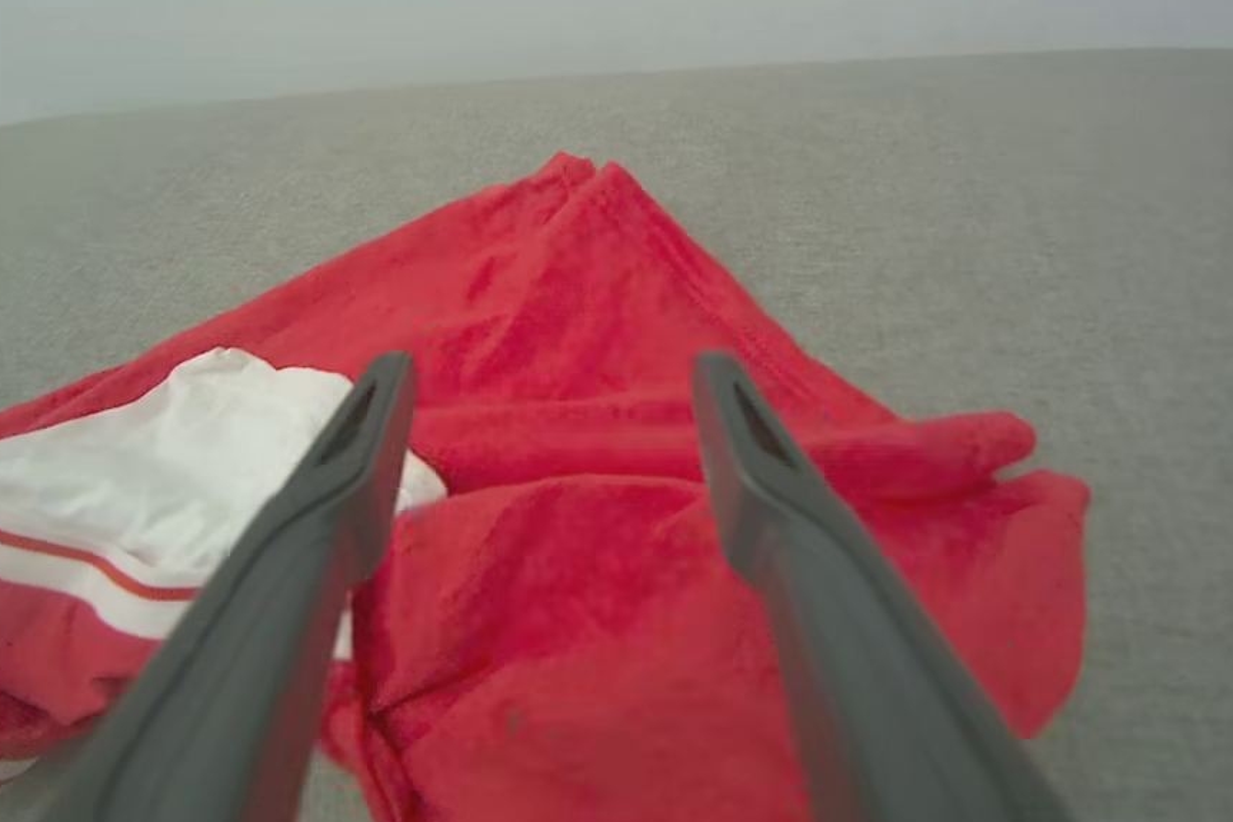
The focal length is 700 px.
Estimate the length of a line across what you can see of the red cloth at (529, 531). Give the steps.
True size ≈ 18.6 cm
Edge pixels: (339, 758), (737, 285)
Size in pixels = √((737 − 339)² + (758 − 285)²) = 618 px
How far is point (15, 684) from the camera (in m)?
0.181
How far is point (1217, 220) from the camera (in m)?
0.259
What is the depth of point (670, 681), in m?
0.160
